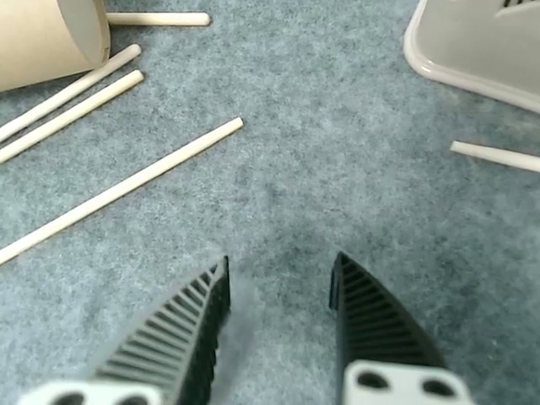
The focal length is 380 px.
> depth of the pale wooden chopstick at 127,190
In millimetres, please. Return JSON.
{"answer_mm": 165}
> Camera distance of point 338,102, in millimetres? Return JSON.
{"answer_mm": 167}
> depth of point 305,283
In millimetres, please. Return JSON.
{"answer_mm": 157}
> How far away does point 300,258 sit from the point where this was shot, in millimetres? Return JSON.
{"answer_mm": 158}
